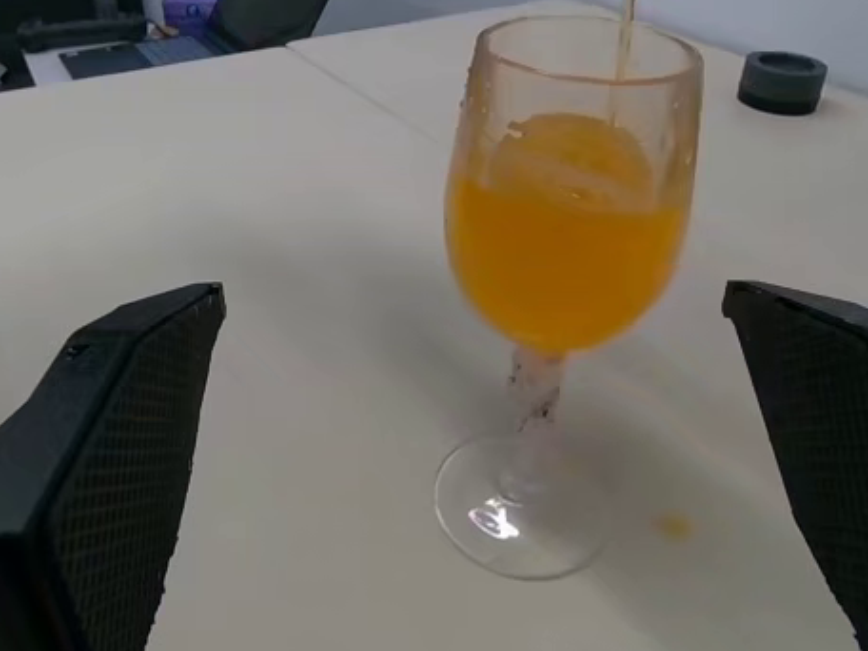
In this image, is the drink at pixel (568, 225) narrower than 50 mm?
no
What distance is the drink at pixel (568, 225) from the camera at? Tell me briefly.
Around 195 mm.
